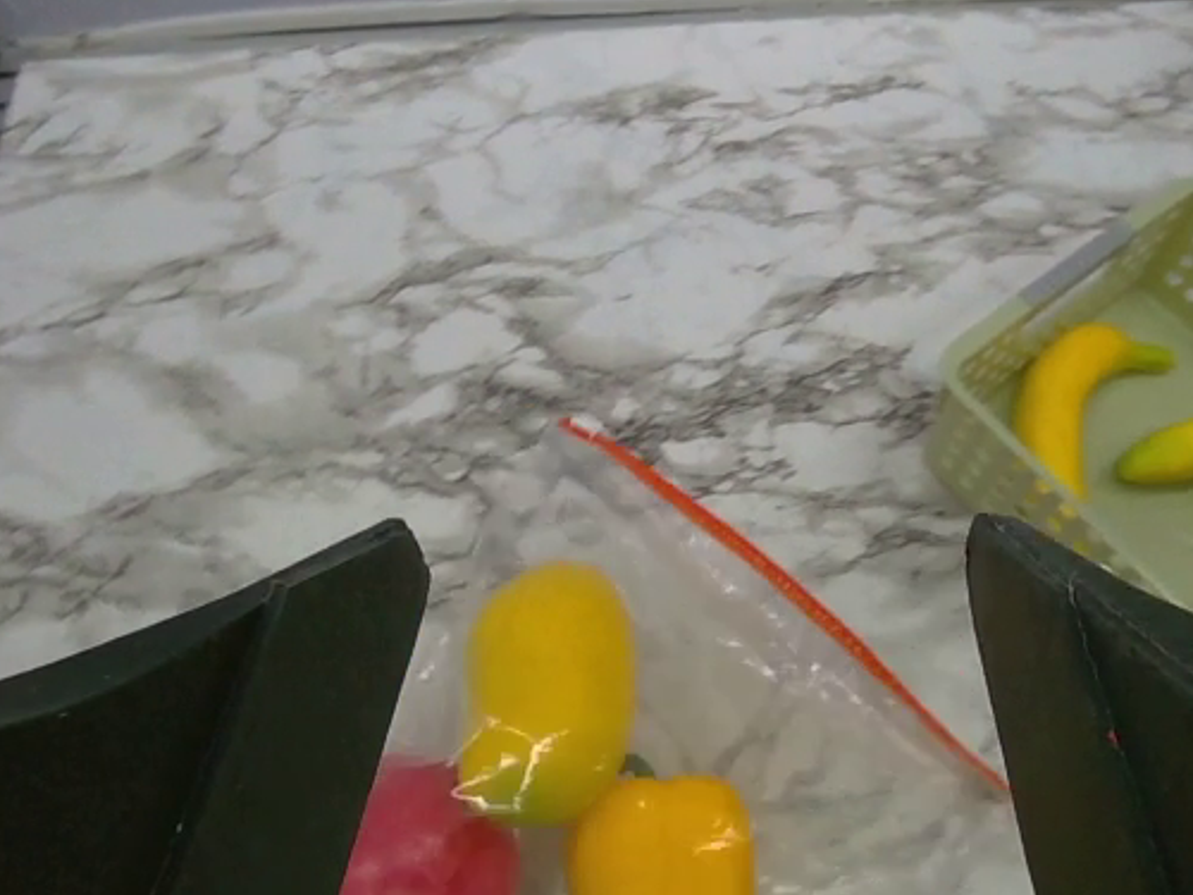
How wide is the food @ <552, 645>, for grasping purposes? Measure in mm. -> 61 mm
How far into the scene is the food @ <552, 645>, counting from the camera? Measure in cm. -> 35.2 cm
